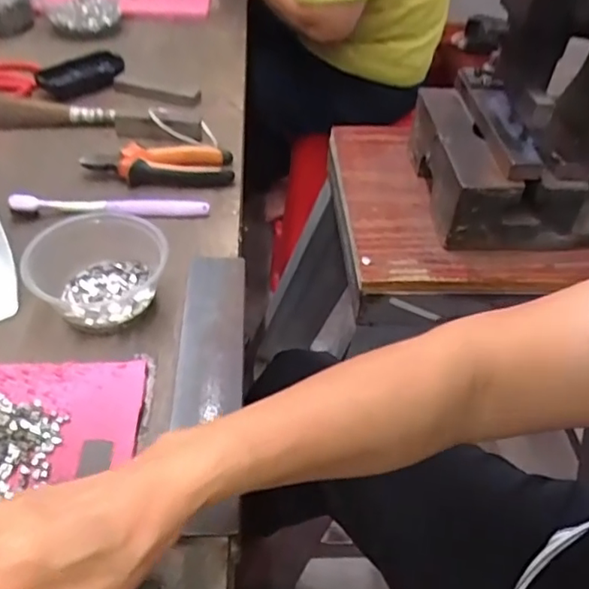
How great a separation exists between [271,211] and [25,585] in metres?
1.290

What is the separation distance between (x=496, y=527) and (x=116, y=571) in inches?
14.11

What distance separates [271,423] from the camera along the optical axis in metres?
0.324

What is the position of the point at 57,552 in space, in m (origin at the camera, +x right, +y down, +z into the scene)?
(-0.103, 0.112, 0.253)

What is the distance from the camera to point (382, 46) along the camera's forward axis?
107.9cm

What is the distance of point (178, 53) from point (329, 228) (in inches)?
12.84

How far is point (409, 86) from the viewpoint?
47.80 inches

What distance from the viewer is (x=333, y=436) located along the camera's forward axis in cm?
33.1

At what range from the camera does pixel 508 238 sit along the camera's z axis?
604 mm

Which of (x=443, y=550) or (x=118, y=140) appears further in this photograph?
(x=118, y=140)

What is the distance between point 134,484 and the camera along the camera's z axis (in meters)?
0.289

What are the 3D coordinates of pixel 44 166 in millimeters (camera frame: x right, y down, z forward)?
(-267, -137, 623)

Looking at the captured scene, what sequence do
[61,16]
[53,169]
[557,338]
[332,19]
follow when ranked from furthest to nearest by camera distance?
[332,19] → [61,16] → [53,169] → [557,338]

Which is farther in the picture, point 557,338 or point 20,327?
point 20,327

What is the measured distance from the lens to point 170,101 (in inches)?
28.99

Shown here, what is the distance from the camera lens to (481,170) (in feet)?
1.874

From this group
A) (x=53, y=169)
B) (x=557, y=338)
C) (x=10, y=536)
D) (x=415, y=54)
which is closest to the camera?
(x=10, y=536)

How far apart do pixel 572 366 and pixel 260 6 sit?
96.6 centimetres

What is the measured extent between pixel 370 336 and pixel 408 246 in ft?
0.344

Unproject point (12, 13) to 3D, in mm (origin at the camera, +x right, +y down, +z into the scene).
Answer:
(-397, -396, 821)

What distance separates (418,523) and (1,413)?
361mm

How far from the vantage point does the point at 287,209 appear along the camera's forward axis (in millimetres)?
1464
